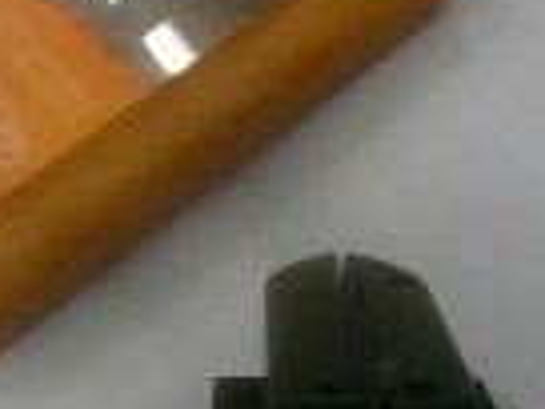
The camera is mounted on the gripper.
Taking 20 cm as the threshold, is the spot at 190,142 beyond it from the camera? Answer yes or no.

no

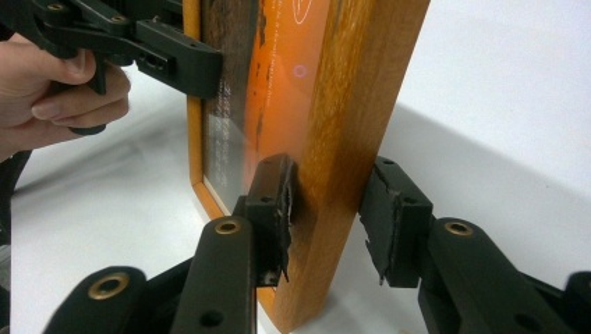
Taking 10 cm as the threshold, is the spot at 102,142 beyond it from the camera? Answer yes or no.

yes

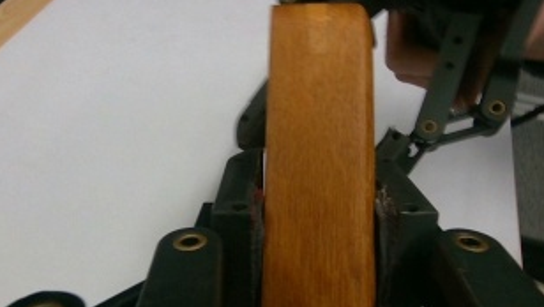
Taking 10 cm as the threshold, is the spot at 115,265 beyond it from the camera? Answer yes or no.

yes

